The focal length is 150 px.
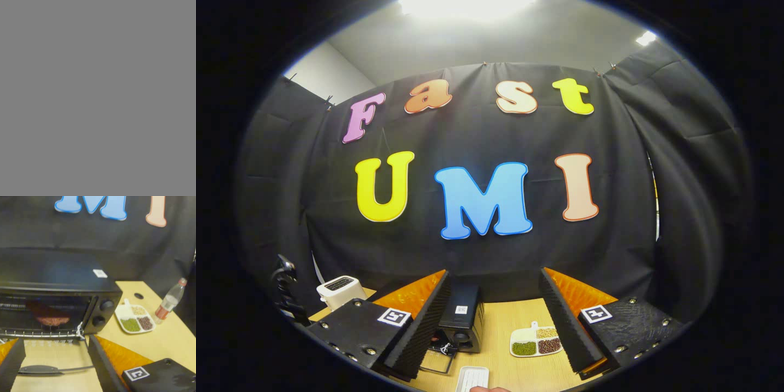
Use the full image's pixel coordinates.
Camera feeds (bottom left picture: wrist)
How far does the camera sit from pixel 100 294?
332 mm

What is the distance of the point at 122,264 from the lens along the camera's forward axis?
2.537ft

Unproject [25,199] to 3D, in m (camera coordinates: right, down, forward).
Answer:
(-0.248, -0.407, 0.376)

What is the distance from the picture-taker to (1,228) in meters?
0.408

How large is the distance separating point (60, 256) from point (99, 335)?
0.326 meters

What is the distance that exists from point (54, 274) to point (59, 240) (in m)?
0.303

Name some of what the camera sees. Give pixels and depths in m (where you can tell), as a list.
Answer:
- bottle (170,301): 0.509 m
- electric oven (46,299)

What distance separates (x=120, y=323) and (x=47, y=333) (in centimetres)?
25.4

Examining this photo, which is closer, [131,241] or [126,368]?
[126,368]

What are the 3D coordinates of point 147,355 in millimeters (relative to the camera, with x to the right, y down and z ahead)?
(185, 236, 429)

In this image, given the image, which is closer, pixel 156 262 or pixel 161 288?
pixel 156 262

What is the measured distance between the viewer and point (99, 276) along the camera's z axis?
1.255 ft

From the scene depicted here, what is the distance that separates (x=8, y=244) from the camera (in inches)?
18.34

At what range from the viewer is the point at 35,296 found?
27.2cm

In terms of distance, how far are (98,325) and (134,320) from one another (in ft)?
0.661

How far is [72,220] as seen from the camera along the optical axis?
20.19 inches

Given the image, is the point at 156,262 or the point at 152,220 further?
the point at 156,262

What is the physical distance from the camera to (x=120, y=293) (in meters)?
0.353
